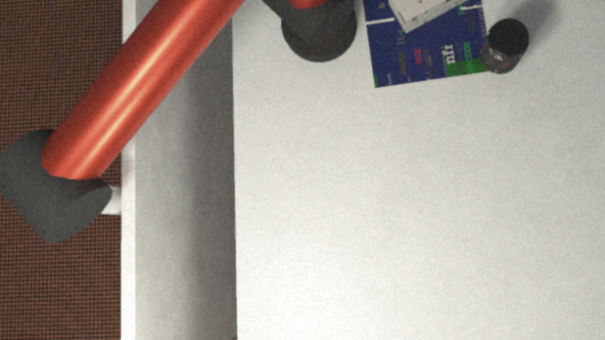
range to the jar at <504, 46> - 1.061 metres
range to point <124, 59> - 0.830 metres
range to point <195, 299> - 1.244 metres
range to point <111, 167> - 1.998 metres
